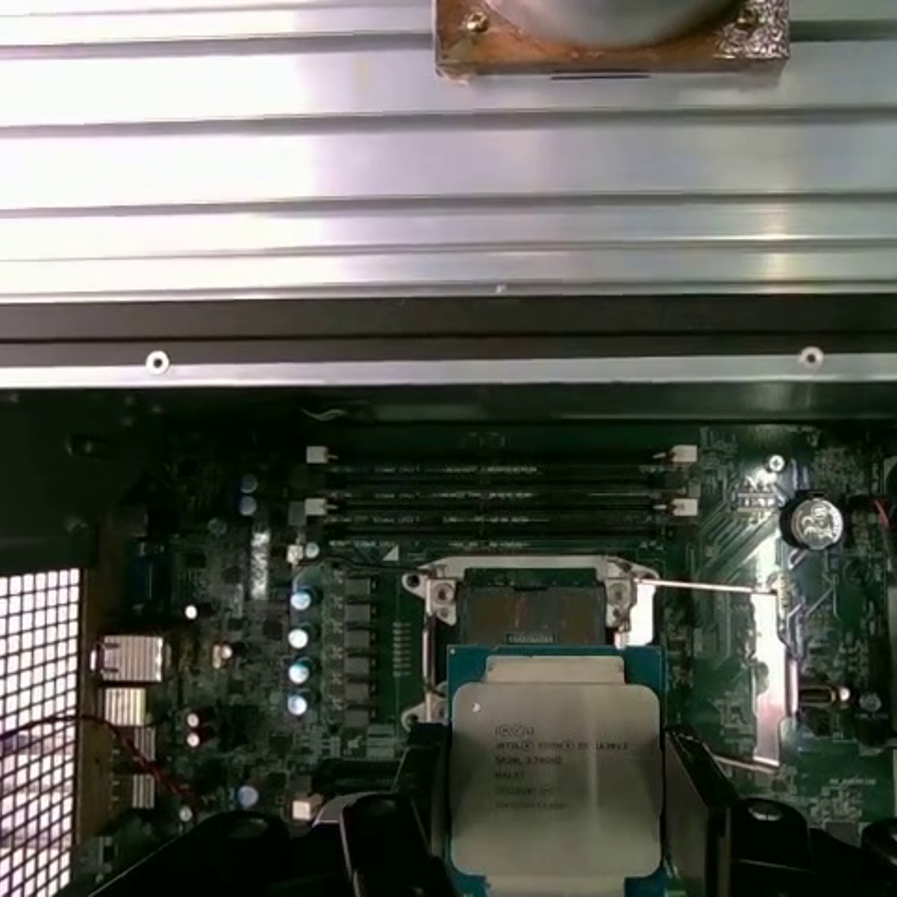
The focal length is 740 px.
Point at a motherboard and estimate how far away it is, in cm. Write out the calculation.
Position in the image: (309, 574)
Endpoints: (113, 622), (886, 632)
Apparent size = √((886 - 113)² + (632 - 622)²) = 773 px
Physical size ≈ 30.6 cm
Depth = focal length × physical size / apparent size = 740 × 30.6 / 773 = 29.3 cm
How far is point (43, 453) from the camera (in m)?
0.207
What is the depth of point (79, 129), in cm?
34.0
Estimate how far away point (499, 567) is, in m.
0.297
